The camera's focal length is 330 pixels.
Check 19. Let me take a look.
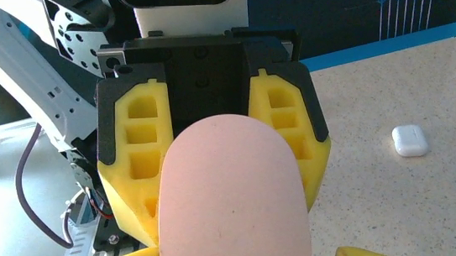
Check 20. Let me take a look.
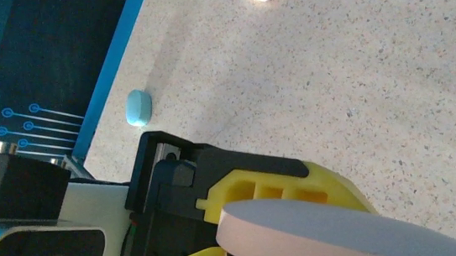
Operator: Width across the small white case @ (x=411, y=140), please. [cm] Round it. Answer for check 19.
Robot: 5
